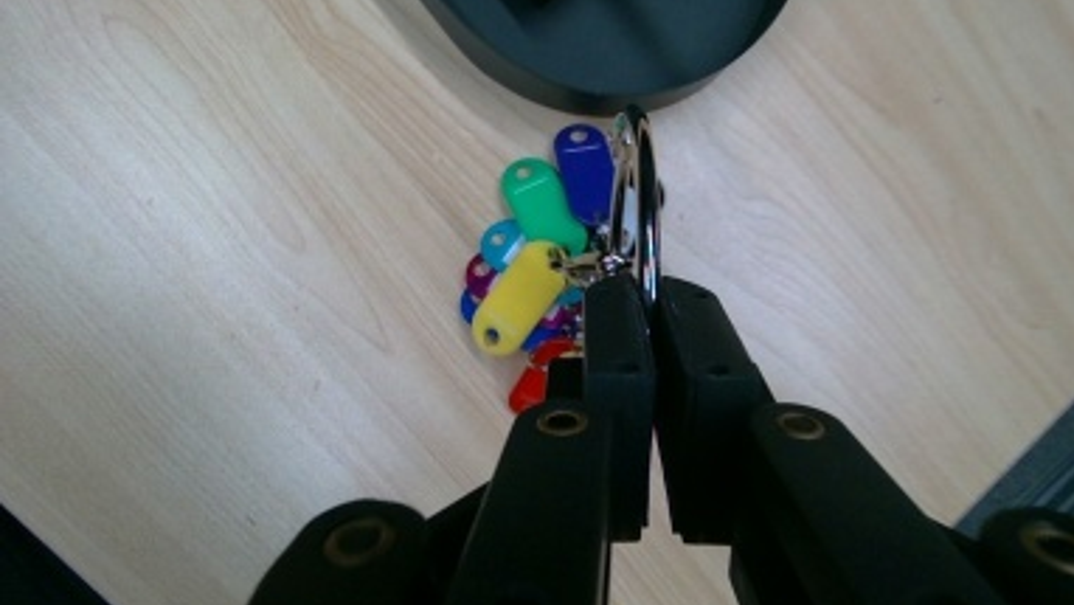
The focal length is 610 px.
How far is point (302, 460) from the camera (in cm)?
23.1
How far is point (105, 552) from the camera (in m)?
0.220
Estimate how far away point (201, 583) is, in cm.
22.6
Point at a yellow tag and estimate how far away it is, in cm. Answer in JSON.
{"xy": [527, 288], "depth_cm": 22.4}
